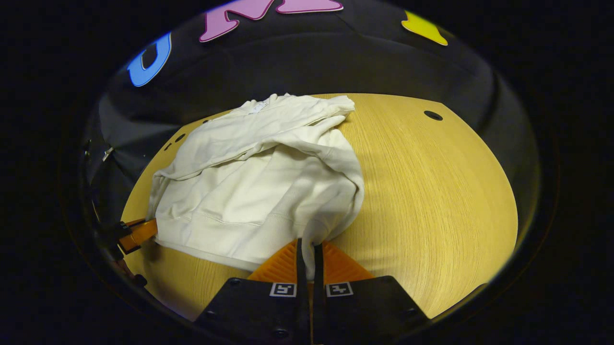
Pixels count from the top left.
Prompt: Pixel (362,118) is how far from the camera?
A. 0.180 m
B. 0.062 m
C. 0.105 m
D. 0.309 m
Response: D.

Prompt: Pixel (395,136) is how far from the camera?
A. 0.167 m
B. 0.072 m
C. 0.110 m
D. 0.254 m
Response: D.

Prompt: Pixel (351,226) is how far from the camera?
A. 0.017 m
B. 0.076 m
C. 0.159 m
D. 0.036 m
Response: C.

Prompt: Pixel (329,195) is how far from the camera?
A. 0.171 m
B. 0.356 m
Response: A.

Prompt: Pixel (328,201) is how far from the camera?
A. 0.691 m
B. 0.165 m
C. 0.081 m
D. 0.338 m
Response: B.

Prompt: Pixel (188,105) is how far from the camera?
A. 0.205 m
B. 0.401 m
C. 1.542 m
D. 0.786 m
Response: B.

